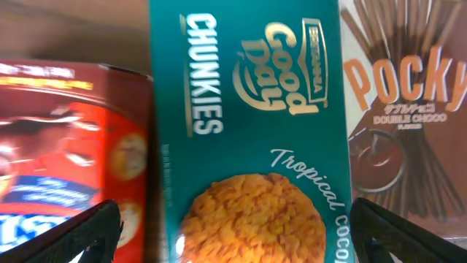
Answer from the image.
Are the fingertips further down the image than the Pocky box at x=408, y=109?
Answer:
Yes.
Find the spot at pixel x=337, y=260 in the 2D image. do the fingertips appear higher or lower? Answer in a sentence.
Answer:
In the 2D image, the fingertips appear higher than the spot at pixel x=337, y=260.
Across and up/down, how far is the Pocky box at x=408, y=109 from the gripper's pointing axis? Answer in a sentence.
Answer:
Go 89 millimeters right and 32 millimeters up.
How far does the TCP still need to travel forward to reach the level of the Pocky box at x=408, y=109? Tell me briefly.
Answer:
Looks like 40 millimeters.
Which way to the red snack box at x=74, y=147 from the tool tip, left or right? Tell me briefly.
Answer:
Easy: left.
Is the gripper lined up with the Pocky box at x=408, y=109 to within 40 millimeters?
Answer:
No.
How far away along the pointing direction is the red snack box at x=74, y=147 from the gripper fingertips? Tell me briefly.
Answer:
8 millimeters forward.
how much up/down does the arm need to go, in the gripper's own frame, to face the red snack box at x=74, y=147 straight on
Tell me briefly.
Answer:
Target offset 27 millimeters up.
